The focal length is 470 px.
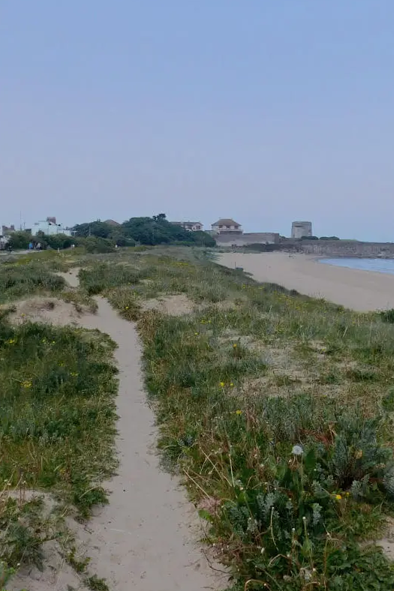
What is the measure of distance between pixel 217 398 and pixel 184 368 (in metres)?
1.64

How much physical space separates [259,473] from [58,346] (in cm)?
719

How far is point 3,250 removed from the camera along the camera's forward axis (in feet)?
228

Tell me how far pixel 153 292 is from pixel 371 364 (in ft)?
32.9

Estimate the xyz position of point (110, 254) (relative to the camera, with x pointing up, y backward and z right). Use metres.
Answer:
(4.00, -45.82, -8.44)

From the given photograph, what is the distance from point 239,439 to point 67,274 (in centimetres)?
2103

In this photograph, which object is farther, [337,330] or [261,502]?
[337,330]

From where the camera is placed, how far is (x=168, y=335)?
11524 millimetres

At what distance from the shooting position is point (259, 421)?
6.00 m

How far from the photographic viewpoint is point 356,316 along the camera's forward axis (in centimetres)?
1859

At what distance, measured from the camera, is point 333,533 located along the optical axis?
386 centimetres

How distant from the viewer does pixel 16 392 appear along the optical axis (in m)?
7.86

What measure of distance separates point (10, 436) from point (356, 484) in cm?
427

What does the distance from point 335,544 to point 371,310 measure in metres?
23.6

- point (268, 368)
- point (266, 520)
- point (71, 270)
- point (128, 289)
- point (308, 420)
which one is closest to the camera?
point (266, 520)

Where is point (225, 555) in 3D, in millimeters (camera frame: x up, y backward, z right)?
(-2193, -3955, 241)

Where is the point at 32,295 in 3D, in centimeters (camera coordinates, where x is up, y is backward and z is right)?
(-1, -1521, -534)

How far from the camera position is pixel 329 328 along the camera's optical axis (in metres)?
12.0

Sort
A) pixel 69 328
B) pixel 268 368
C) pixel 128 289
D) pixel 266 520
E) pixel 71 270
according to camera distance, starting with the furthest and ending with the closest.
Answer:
1. pixel 71 270
2. pixel 128 289
3. pixel 69 328
4. pixel 268 368
5. pixel 266 520

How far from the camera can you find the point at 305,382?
7782mm

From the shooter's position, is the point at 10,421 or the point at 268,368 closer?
the point at 10,421

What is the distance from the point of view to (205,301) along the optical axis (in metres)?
16.1

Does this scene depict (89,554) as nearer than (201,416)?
Yes
